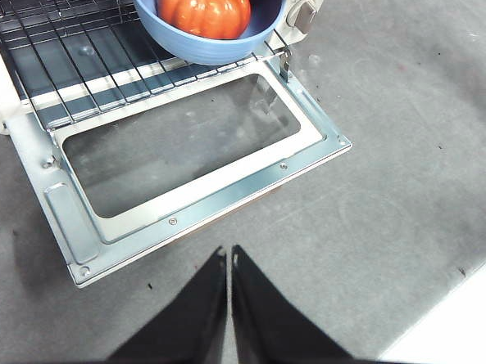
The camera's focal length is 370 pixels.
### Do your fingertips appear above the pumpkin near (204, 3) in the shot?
no

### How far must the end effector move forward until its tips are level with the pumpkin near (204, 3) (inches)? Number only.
8.7

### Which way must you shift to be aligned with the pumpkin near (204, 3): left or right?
left

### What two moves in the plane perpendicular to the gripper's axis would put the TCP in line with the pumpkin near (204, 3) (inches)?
left by 0.8 / up by 3.5

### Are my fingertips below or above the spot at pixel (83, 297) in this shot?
above

